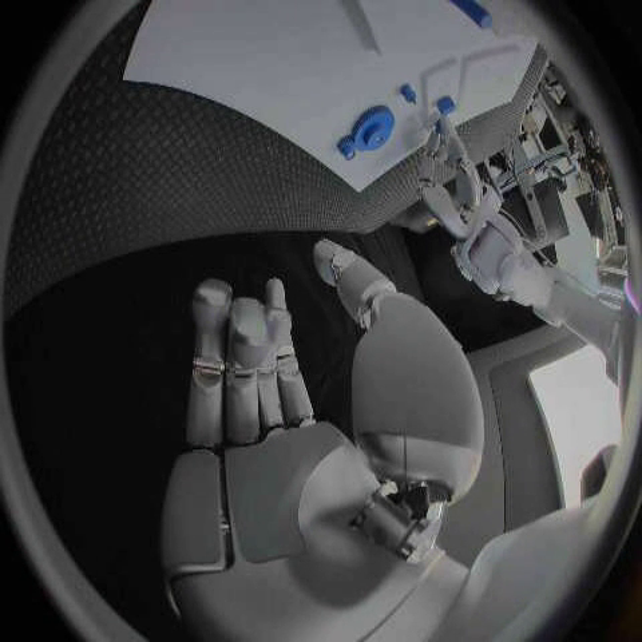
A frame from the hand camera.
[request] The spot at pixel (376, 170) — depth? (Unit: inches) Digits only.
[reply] 11.6
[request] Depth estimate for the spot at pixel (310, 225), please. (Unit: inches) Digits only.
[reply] 16.1
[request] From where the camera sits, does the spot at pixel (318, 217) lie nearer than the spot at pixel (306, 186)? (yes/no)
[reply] no
